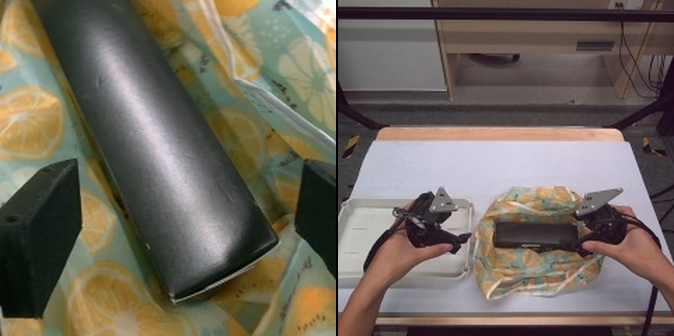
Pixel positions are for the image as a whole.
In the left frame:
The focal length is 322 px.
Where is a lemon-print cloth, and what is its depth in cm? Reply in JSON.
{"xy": [5, 120], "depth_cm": 15.1}
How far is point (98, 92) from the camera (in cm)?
14.5
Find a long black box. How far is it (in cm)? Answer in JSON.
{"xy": [160, 137], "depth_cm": 13.7}
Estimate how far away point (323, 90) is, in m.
0.125
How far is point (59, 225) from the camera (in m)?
0.083
